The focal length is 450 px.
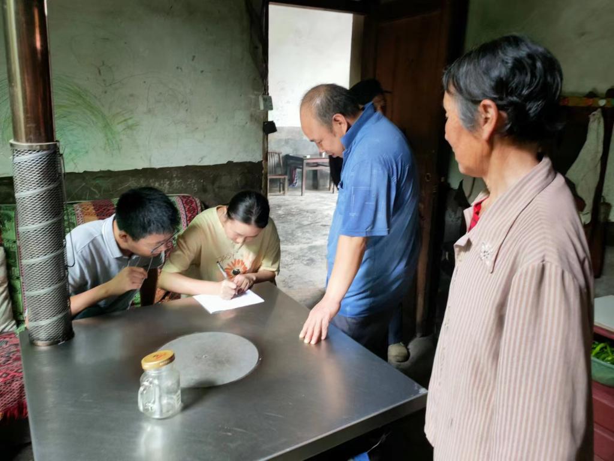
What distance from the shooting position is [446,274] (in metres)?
3.01

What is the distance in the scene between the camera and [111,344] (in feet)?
4.25

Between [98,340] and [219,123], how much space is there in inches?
77.7

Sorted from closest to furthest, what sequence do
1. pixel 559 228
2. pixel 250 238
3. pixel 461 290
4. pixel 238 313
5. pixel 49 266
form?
pixel 559 228 → pixel 461 290 → pixel 49 266 → pixel 238 313 → pixel 250 238

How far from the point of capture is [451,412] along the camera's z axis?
899 mm

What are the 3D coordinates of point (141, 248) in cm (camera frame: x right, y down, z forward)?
(-60, 7, 164)

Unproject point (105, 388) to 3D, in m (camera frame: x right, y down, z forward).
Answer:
(-0.49, 0.38, 1.09)

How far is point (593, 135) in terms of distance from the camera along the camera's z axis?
2156mm

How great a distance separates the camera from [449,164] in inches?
116

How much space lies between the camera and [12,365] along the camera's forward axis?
190cm

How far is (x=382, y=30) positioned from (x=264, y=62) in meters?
0.87

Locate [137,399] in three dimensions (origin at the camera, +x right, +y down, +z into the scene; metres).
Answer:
(-0.39, 0.39, 1.04)

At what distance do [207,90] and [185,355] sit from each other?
6.96 ft

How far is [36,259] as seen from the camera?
121 centimetres

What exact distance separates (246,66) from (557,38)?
5.99ft

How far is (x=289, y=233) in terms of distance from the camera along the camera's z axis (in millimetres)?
5719

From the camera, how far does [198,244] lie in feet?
6.77

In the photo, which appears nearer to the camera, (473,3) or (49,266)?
(49,266)

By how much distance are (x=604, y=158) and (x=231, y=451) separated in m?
2.13

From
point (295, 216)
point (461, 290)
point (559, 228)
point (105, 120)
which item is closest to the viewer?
point (559, 228)

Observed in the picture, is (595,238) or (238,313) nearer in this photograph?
(238,313)

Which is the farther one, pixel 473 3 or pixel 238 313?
pixel 473 3

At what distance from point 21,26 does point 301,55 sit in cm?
771
